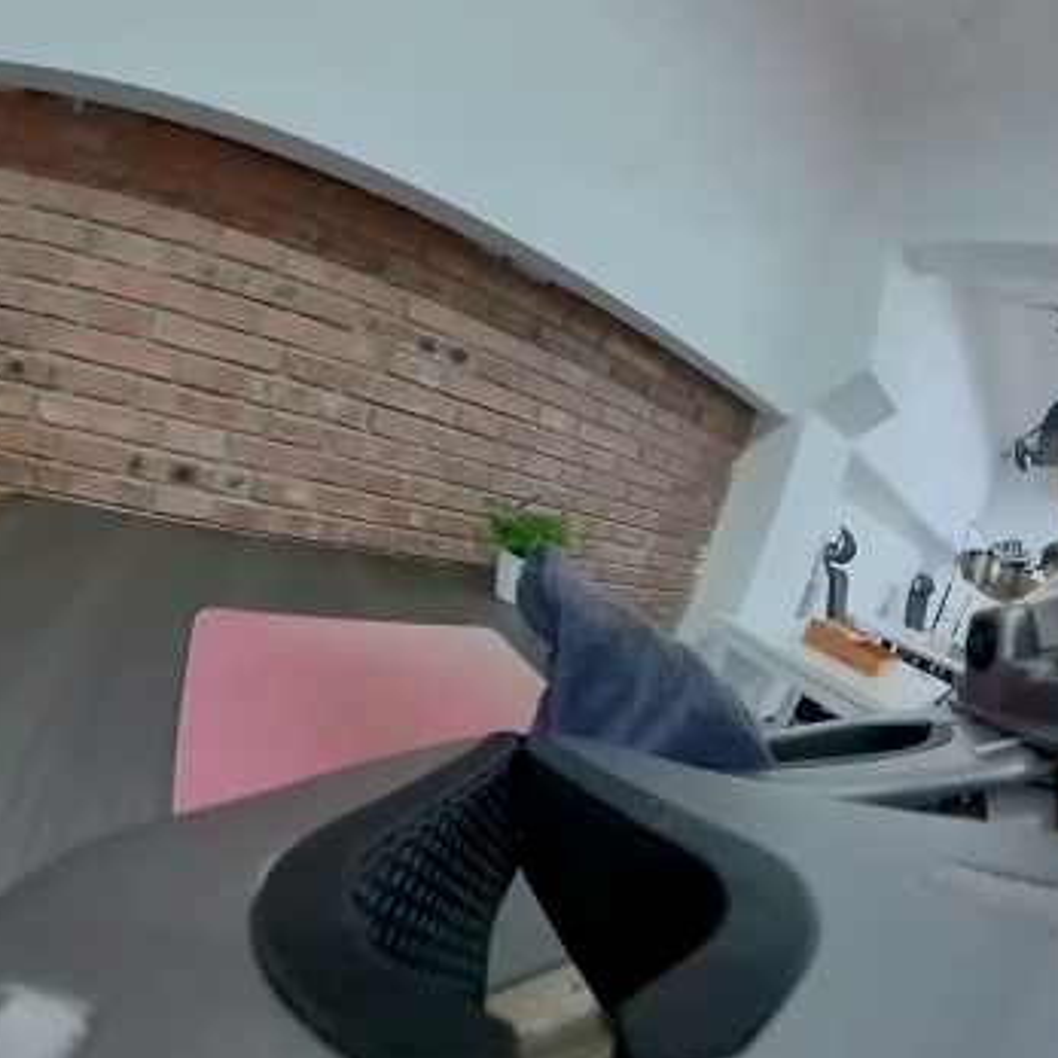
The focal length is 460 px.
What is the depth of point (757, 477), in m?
1.45
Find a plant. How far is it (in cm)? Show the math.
Position in the image: (516, 529)
Edge pixels: (489, 529), (568, 529)
Span in pixels = 568 − 489 = 79 px
Physical span ≈ 16.0 cm
Distance = focal length × physical span / span in pixels = 460 × 16.0 / 79 = 93.2 cm
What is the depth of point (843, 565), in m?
2.01
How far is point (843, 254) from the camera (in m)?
1.25
